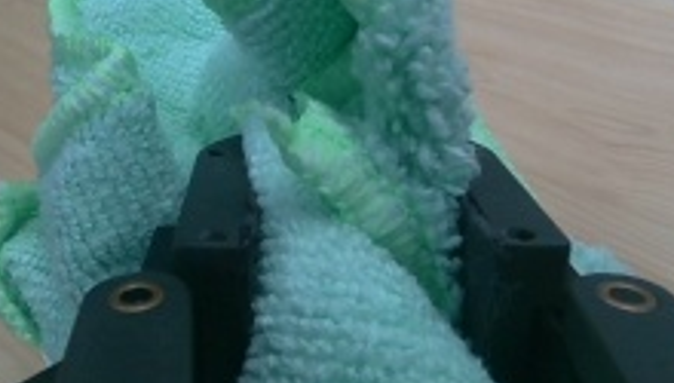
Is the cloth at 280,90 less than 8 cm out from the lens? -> No
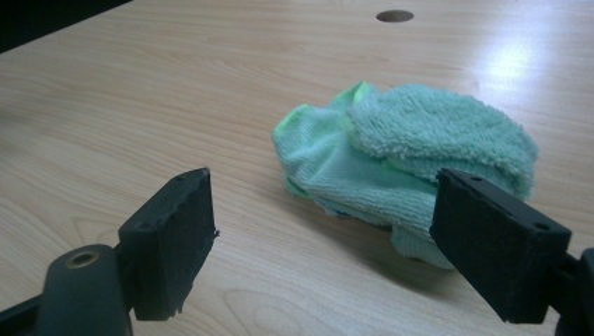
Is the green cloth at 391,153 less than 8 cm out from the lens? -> No
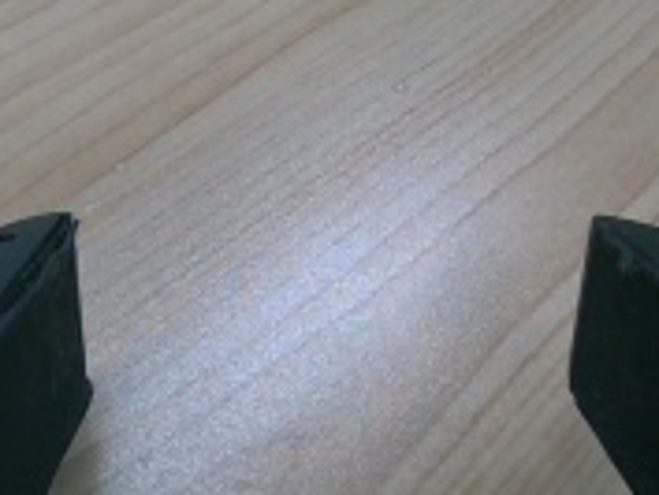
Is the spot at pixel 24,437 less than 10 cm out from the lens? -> Yes
